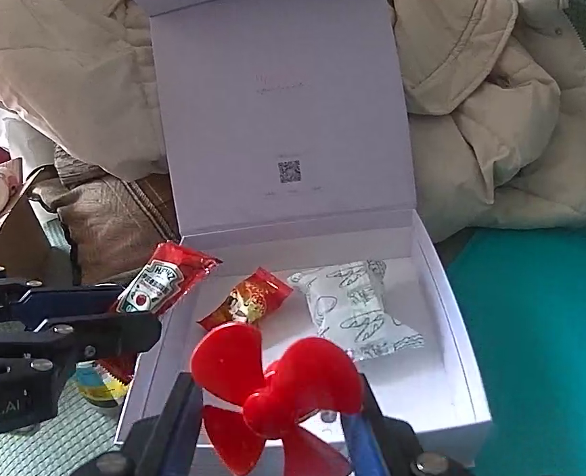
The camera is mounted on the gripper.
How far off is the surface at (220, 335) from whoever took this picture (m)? Around 0.110 meters.
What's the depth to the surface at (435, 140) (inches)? The camera is 15.0 inches from the surface at (435, 140).
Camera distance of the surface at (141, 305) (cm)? It's roughly 17.8 centimeters from the lens.
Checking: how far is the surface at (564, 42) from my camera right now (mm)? Approximately 371 millimeters.
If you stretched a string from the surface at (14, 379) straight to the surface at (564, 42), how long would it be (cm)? I get 55.5 centimeters.
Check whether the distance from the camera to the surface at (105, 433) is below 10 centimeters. No
